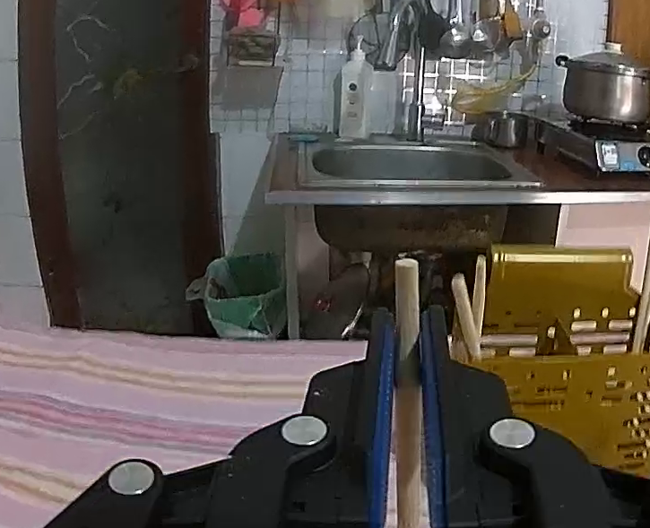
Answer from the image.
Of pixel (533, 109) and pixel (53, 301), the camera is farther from pixel (53, 301).
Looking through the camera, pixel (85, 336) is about 0.53 m away.
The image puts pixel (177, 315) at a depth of 1.80 m.
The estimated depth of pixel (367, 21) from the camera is 1.38 m.
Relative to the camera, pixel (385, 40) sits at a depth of 1.36 m.
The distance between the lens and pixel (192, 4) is 1.41 m.
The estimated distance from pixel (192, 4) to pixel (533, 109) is 1.04 m.
